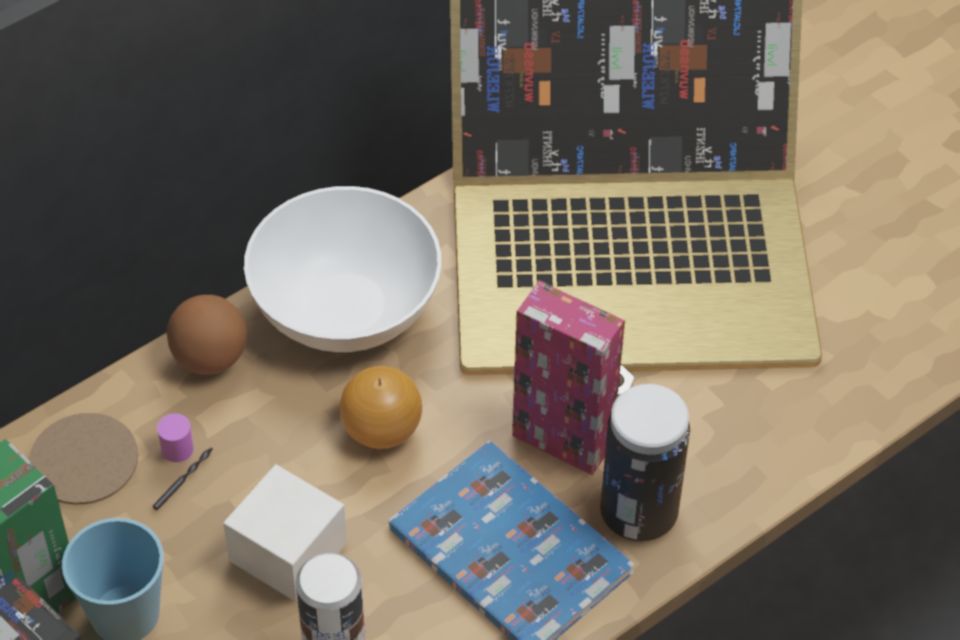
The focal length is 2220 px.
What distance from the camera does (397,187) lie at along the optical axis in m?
2.58

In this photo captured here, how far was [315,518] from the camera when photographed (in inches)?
74.68

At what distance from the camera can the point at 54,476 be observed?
199.1 centimetres

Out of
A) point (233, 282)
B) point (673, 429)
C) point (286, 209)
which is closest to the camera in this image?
point (673, 429)

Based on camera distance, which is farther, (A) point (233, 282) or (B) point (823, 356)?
(A) point (233, 282)

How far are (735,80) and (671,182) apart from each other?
0.392ft

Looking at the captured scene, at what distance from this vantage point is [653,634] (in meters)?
2.60

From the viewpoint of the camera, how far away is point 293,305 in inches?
83.03

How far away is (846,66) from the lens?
2.32 m

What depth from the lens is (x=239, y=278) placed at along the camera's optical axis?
2500 mm

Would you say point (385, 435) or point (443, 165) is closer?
point (385, 435)

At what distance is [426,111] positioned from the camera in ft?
8.28

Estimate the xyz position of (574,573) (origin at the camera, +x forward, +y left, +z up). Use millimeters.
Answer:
(1921, -82, -219)

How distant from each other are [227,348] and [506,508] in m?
0.30

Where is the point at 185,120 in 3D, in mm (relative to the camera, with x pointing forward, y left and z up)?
(2259, 300, 203)

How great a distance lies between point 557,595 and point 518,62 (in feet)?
1.79

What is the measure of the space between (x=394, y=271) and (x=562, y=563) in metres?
0.36
